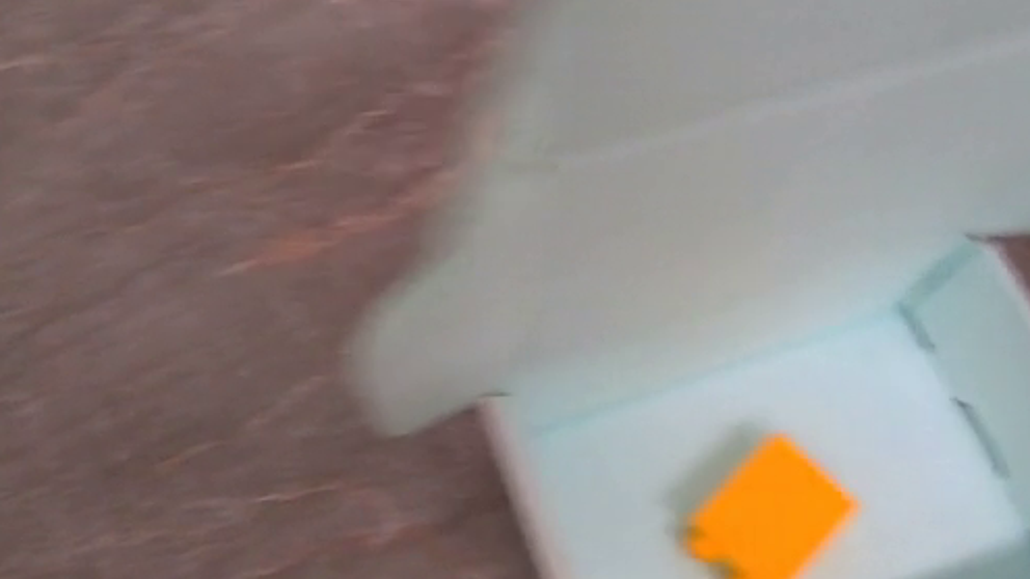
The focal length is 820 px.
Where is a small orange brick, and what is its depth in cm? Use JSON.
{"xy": [765, 526], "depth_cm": 23.0}
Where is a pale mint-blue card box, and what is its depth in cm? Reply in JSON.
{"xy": [752, 138], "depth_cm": 13.6}
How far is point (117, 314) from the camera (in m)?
0.26
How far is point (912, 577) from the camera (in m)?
0.24
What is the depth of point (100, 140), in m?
0.28
